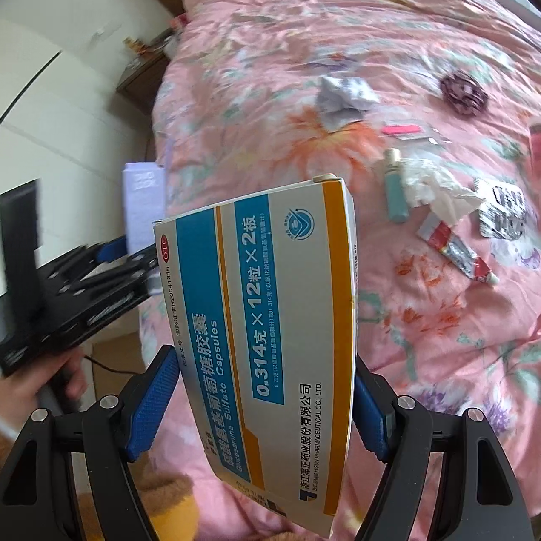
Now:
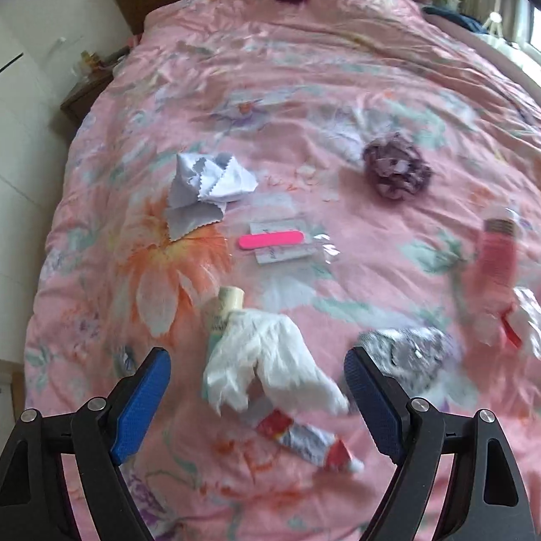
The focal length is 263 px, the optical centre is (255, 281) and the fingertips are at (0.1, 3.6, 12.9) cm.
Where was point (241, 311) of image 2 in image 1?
[405, 159]
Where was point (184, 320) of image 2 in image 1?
[359, 176]
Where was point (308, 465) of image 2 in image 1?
[464, 277]
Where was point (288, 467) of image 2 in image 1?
[452, 279]
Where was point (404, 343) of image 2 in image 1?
[500, 190]
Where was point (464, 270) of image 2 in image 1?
[524, 161]
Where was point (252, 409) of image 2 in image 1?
[424, 223]
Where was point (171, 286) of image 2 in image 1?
[342, 158]
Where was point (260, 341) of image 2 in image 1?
[428, 165]
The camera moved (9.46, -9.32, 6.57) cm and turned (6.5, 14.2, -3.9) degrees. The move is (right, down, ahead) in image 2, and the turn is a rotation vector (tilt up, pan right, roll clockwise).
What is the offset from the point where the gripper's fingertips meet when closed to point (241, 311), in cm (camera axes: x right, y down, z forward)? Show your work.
Match in image 1: (405, 159)
Lens distortion: too large to triangulate
Depth ≈ 15.6 cm
Right of the camera = (x - centre x) * depth / focal length = (241 - 255) * 15.6 / 263 = -0.8 cm
Down from the camera = (y - centre y) * depth / focal length = (311 - 281) * 15.6 / 263 = 1.8 cm
Offset = (right, down, depth) - fingertips = (-0.8, 1.8, 15.6) - (0.1, 3.6, 12.9) = (-0.9, -1.8, 2.7) cm
Would the fingertips close on that exact spot? no
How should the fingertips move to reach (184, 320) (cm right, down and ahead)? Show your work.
Match in image 1: (359, 176)
Lens distortion: too large to triangulate
Depth ≈ 17.6 cm
Right of the camera ≈ -4.9 cm
Down from the camera ≈ 2.7 cm
Offset = (right, down, depth) - fingertips = (-4.9, 2.7, 17.6) - (0.1, 3.6, 12.9) = (-5.0, -0.9, 4.7) cm
Would the fingertips close on that exact spot? no
